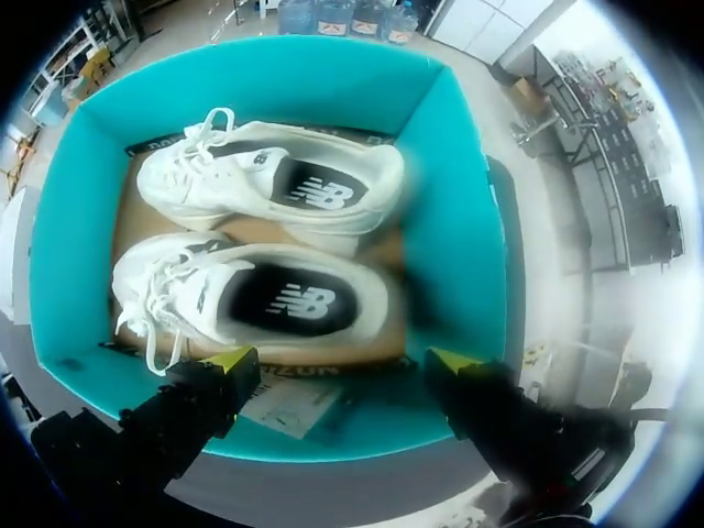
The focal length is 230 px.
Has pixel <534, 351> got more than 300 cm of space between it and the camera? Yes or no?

No.

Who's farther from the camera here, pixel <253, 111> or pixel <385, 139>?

pixel <385, 139>

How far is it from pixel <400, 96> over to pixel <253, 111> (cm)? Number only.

15.6

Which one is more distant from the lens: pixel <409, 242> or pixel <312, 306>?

pixel <409, 242>

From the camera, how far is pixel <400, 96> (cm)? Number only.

18.2

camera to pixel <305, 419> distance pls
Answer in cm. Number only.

12.5

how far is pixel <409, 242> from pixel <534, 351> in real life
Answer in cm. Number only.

172.5

